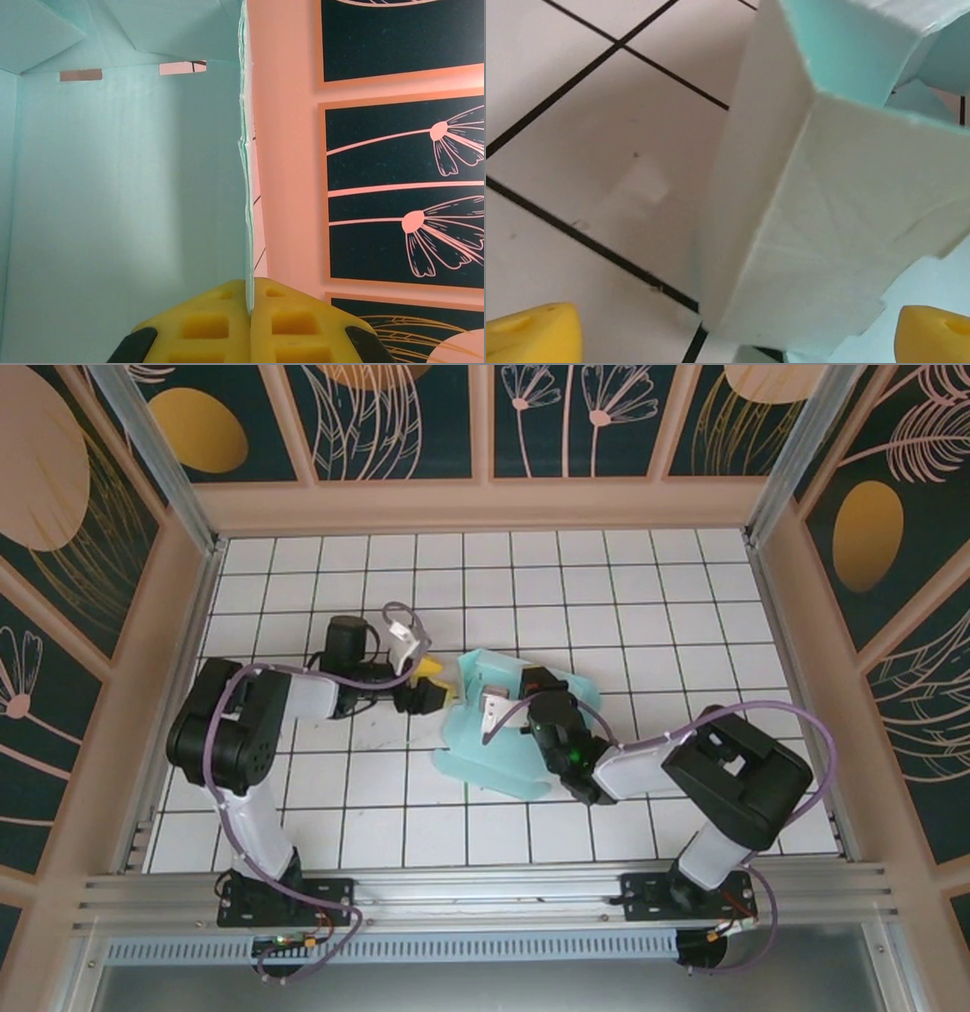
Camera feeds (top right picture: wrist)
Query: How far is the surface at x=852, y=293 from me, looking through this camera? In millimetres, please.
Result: 123 mm.
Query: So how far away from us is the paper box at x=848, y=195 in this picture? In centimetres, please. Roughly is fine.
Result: 10 cm.
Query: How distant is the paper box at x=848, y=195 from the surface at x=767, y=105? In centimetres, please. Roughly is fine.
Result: 3 cm.
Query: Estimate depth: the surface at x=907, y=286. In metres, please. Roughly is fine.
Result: 0.20 m.
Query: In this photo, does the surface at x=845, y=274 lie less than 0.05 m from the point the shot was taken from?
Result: No.
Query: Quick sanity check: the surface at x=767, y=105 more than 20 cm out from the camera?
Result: No.
